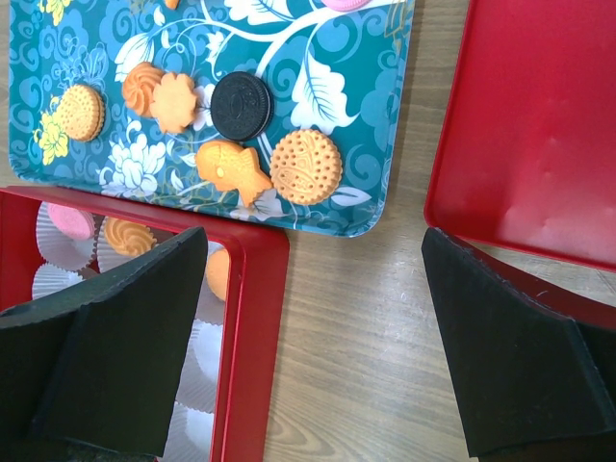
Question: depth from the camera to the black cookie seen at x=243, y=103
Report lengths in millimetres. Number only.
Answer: 251

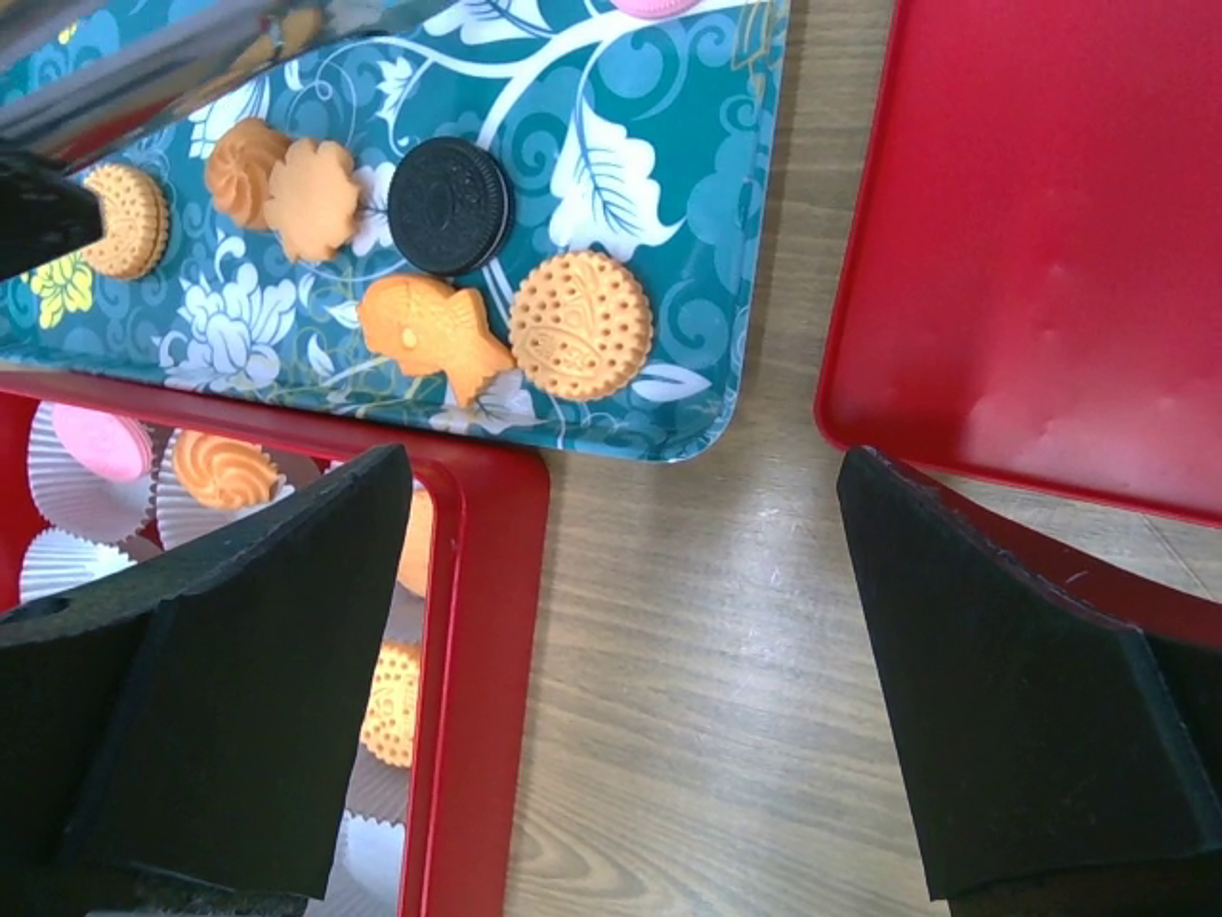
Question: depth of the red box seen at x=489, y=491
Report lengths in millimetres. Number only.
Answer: 227

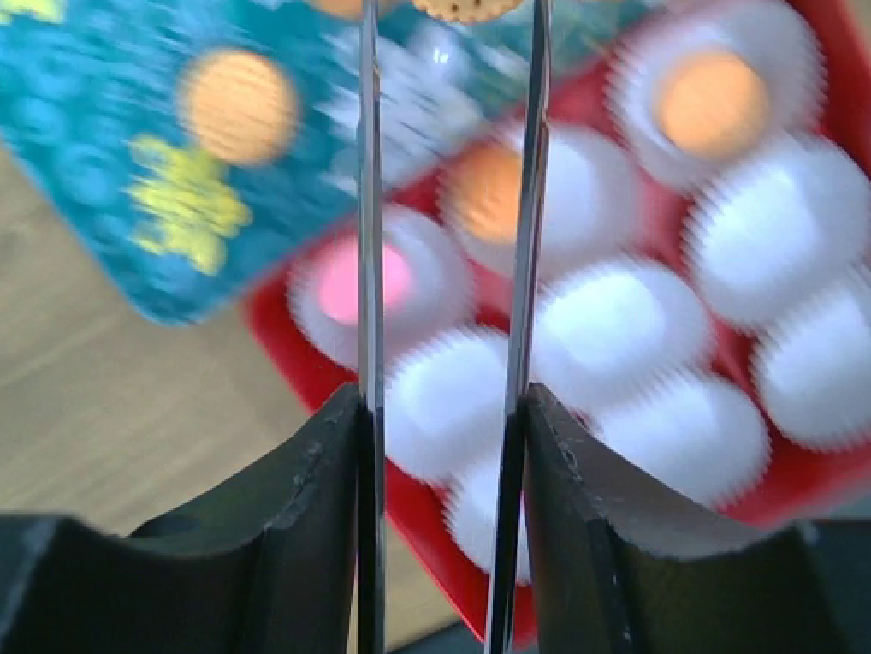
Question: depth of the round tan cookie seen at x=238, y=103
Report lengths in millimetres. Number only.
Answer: 289

